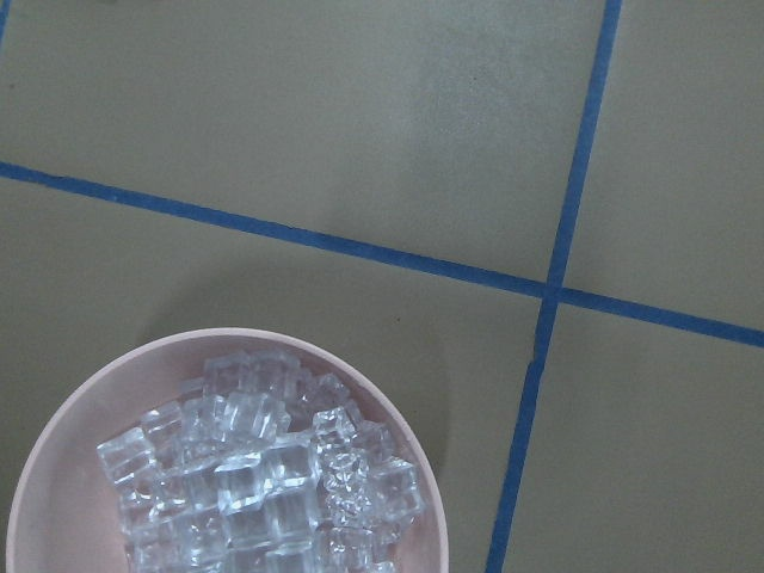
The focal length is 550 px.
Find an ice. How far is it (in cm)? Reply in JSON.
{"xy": [242, 482], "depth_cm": 28.6}
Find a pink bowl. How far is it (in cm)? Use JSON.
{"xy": [62, 525], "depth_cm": 28.0}
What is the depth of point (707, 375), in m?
0.339
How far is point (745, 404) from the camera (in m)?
0.337
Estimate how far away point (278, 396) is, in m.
0.290
